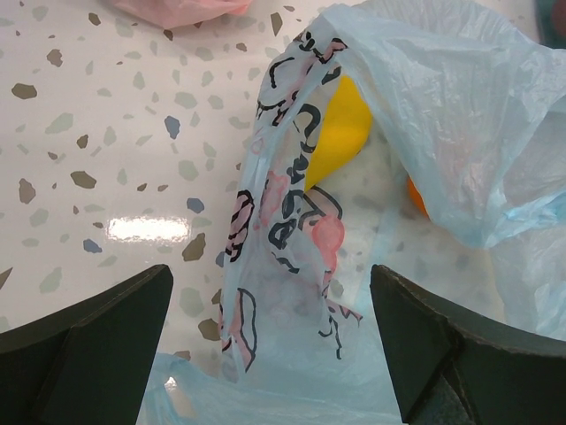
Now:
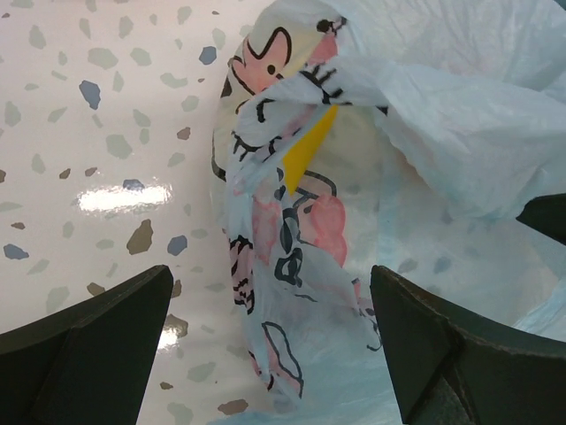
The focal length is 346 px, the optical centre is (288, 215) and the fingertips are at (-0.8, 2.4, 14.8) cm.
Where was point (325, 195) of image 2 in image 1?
[331, 215]
